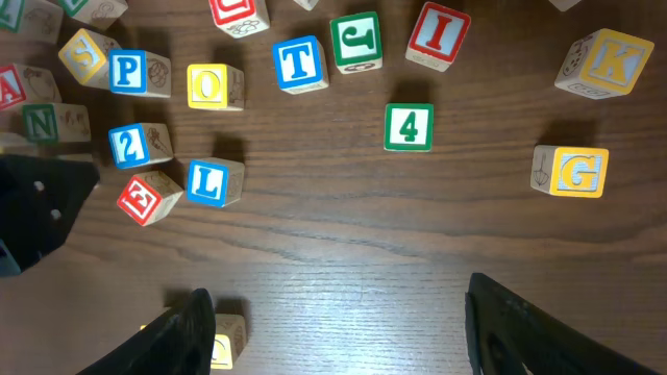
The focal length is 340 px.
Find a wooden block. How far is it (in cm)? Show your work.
Position in the image: (568, 167)
Edge pixels: (568, 196), (570, 147)
Size in pixels = sqrt((570 - 568)^2 + (196 - 147)^2) = 49 px
Real size: about 3.0 cm
Distance = focal length * real size / size in pixels = 340 * 3.0 / 49 = 20.8 cm
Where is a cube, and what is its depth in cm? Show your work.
Position in the image: (409, 118)
Edge pixels: (408, 150), (410, 104)
Size in pixels = sqrt((410 - 408)^2 + (150 - 104)^2) = 46 px
Real size: about 2.9 cm
Distance = focal length * real size / size in pixels = 340 * 2.9 / 46 = 21.4 cm
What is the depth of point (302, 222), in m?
0.270
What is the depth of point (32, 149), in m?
0.293
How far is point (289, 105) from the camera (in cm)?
25.7
